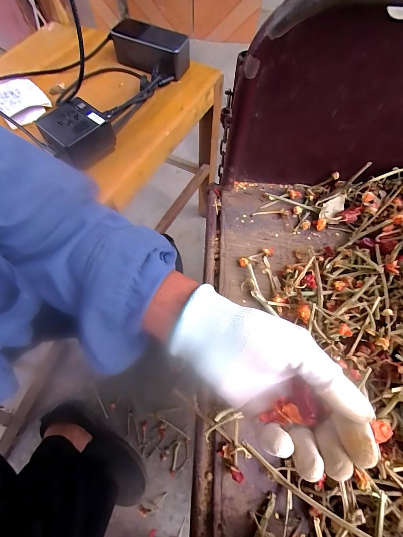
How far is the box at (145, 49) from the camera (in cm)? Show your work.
Opposite edges: (111, 37), (189, 60)
Actual size ≈ 14.6 cm
Size in pixels = √((189 − 111)² + (60 − 37)²) = 81 px
Focal length ≈ 260 px
Distance = focal length × actual size / size in pixels = 260 × 14.6 / 81 = 46.9 cm
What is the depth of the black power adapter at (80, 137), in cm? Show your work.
Opposite edges: (58, 105), (98, 162)
Actual size ≈ 10.1 cm
Size in pixels = √((98 − 58)² + (162 − 105)²) = 70 px
Distance = focal length × actual size / size in pixels = 260 × 10.1 / 70 = 37.5 cm
